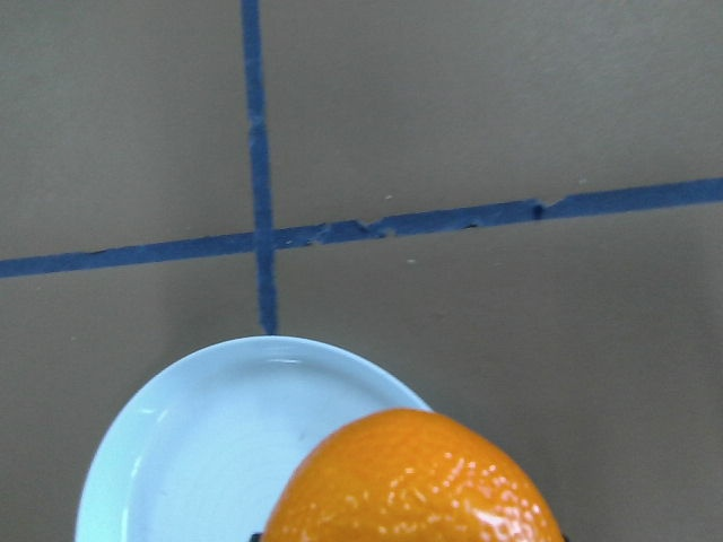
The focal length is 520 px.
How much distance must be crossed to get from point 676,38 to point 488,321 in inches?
5.71

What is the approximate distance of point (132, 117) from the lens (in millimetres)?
282

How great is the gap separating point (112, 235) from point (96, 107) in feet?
0.242

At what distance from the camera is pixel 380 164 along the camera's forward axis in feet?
0.807

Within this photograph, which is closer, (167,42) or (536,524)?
(536,524)

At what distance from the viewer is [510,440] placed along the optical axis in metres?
0.219

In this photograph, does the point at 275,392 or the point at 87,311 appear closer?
the point at 275,392

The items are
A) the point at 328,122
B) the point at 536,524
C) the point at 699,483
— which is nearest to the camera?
the point at 536,524

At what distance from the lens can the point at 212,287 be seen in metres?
0.259

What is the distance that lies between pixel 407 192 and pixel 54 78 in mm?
217

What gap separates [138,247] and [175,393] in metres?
0.080

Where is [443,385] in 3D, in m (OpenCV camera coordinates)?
(0.035, 0.051, 0.227)

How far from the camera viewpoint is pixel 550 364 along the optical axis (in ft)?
0.718

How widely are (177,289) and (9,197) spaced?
0.123m

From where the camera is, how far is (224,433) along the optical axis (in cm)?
24.4

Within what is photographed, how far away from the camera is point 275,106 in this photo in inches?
10.33

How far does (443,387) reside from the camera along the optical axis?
227 mm

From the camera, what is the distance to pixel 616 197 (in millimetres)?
220

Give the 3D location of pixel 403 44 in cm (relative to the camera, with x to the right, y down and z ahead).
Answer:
(2.0, -10.8, 25.0)

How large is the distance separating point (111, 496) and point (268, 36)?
0.239 metres

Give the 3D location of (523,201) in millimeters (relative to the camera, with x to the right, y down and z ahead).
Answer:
(70, -30, 229)

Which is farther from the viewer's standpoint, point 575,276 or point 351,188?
point 351,188

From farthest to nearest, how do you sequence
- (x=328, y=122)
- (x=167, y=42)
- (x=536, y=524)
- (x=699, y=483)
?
1. (x=167, y=42)
2. (x=328, y=122)
3. (x=699, y=483)
4. (x=536, y=524)
